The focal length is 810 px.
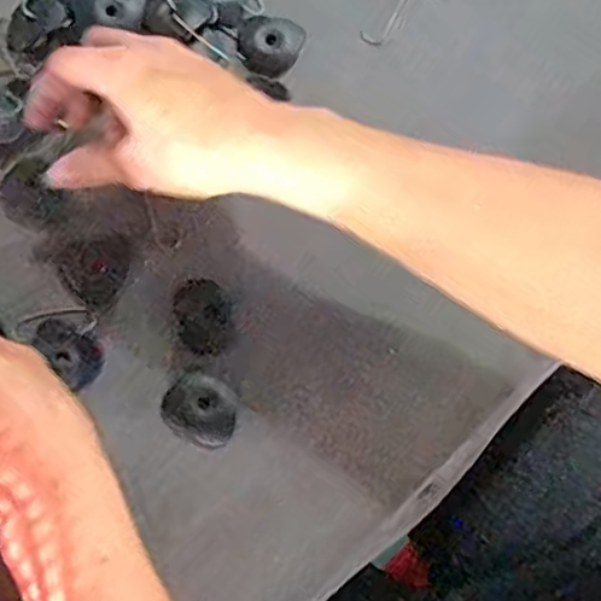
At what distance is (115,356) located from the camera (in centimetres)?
39.3

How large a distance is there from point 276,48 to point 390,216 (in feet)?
0.536

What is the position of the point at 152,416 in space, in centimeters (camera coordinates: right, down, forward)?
(-7.1, 5.6, 39.1)

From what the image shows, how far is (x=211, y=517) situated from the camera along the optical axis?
1.267 feet

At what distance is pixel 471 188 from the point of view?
1.047 ft

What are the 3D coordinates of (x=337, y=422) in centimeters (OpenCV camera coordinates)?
(1.8, 6.0, 40.4)

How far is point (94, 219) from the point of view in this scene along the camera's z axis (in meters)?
0.410

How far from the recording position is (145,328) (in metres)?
0.399

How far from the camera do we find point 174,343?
0.400 m

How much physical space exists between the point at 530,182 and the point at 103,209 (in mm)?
211

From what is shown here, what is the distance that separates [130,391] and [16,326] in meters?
0.065

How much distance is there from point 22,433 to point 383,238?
16.3 cm

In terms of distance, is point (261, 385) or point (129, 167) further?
point (261, 385)

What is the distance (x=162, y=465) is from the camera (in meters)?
0.388

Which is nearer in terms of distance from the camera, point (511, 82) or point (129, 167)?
point (129, 167)

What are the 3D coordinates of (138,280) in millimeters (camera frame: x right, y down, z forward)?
(-82, -10, 404)

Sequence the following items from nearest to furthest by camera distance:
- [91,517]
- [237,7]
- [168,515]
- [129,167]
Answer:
[91,517]
[129,167]
[168,515]
[237,7]

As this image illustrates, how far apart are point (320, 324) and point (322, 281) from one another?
0.021 meters

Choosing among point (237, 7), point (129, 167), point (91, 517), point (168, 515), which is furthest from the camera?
point (237, 7)

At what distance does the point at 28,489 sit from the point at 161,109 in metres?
0.160

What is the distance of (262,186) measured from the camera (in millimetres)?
333

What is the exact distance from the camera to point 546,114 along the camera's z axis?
18.63 inches

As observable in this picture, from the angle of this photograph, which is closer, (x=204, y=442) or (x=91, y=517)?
(x=91, y=517)
